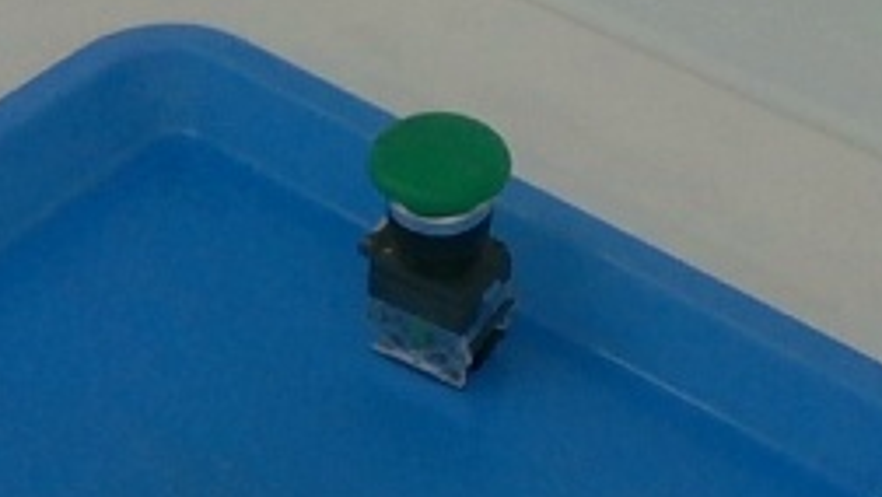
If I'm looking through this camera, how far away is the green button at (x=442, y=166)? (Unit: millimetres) 372
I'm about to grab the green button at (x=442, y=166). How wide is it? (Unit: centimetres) 3.7
